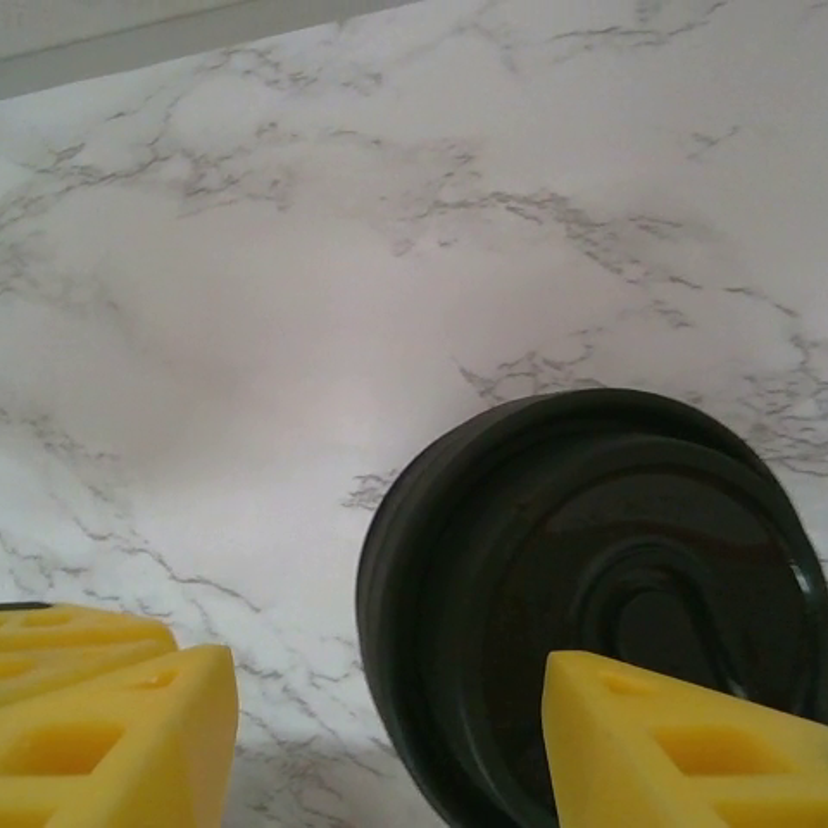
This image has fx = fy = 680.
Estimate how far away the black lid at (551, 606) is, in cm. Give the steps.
Actual span ≈ 7.8 cm
Endpoints: (367, 676), (795, 514)
Span in pixels = √((795 − 367)² + (676 − 514)²) = 458 px
Distance from the camera = focal length × actual span / span in pixels = 680 × 7.8 / 458 = 11.6 cm
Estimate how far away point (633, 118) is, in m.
0.204
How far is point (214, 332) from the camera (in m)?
0.245
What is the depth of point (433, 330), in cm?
21.8
